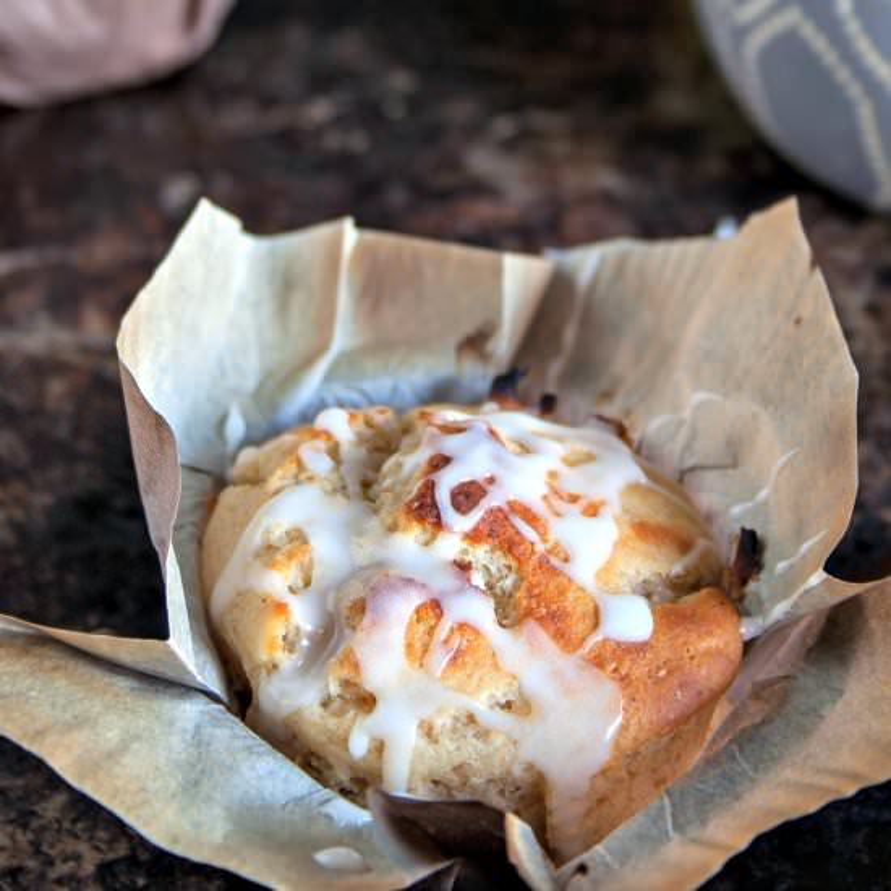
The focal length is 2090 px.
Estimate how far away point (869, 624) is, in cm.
28.4
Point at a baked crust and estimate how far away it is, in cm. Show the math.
Location: (473, 660)
Edge pixels: (206, 528), (716, 699)
Size in pixels = sqrt((716 - 206)**2 + (699 - 528)**2) = 538 px
Physical size ~ 7.2 cm
Depth = focal length * physical size / size in pixels = 2090 * 7.2 / 538 = 28.0 cm
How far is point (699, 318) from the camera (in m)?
0.327
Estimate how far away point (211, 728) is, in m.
0.276
